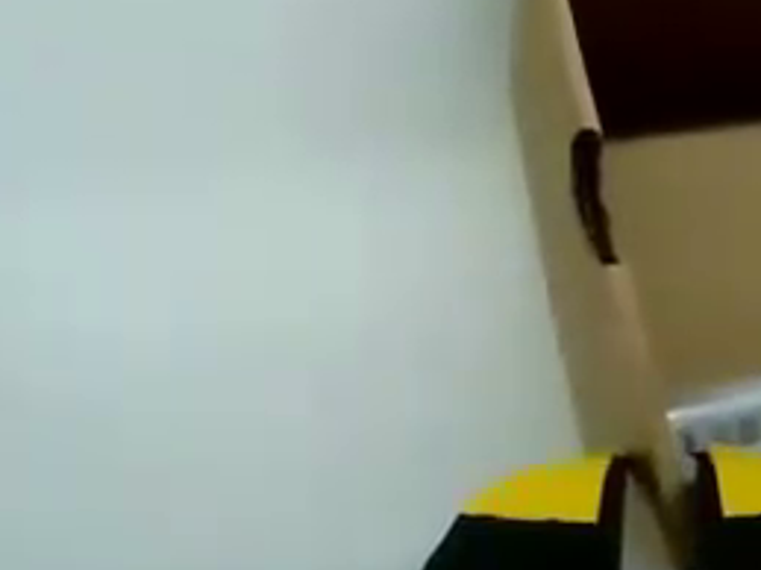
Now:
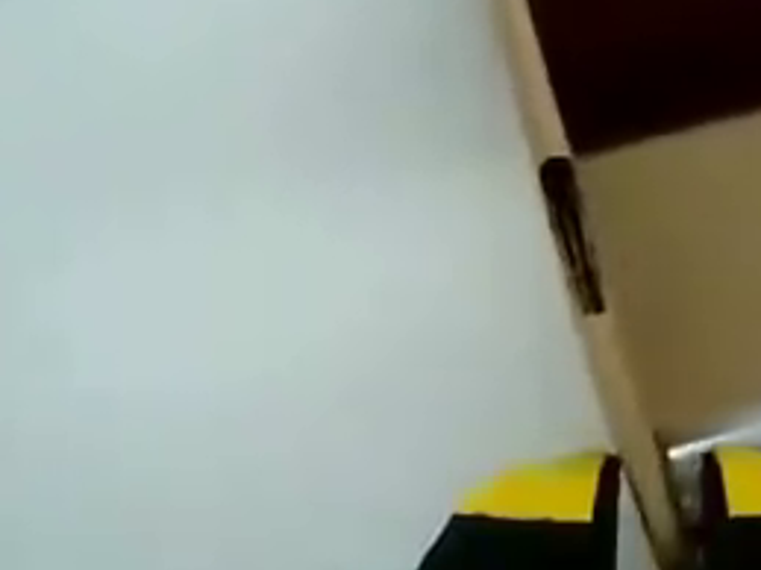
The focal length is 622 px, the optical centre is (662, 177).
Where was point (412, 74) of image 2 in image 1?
[418, 52]
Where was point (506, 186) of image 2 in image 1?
[501, 166]
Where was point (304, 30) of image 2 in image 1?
out of view
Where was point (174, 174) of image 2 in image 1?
[166, 114]
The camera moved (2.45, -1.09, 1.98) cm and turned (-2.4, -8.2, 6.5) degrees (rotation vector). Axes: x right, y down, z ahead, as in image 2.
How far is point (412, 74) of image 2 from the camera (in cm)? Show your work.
Same point in image 1: (418, 52)
Lens distortion: too large to triangulate
Depth ≈ 21.0 cm
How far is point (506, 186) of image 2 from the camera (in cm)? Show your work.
Same point in image 1: (501, 166)
Lens distortion: small
Without the rotation = (501, 166) rotated by (2.4, 8.2, -6.5) degrees = (591, 153)
Disparity in x = 591 - 506 = 85 px
Pixels from centre = 591 - 662 = -71 px
Depth = (focal length × move right - pixels from centre × move ahead) / disparity = (622 × 2.45 - (-71) × 1.98) / 85 = (1523.9 - (-140.58)) / 85 = 1664.48 / 85 = 19.6 cm
